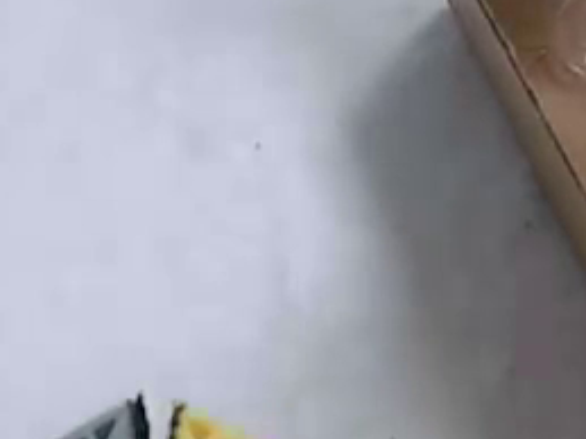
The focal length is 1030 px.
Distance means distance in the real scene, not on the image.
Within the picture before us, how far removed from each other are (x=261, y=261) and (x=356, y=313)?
1.01 inches

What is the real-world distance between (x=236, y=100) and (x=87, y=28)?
0.179 ft

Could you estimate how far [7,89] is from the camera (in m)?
0.275

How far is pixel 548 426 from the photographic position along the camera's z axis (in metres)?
0.195

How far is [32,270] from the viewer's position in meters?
0.246

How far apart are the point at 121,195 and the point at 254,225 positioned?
0.037 metres

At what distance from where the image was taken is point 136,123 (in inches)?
10.12

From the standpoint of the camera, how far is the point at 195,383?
0.219 m

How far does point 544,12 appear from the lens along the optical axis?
23.4 centimetres

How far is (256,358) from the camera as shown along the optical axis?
21.7 cm

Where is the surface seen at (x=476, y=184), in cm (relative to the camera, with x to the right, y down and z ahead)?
(3.9, -0.7, 22.3)

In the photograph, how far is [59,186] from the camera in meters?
0.255

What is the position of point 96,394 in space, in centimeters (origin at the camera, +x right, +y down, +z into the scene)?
(-4.4, 3.9, 22.7)

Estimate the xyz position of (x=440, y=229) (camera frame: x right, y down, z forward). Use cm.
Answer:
(3.1, 0.2, 21.9)

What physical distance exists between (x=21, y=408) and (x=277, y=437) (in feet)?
0.208

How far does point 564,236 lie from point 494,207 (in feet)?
0.050

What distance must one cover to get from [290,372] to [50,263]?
0.070m

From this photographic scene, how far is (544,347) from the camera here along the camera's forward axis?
202 mm
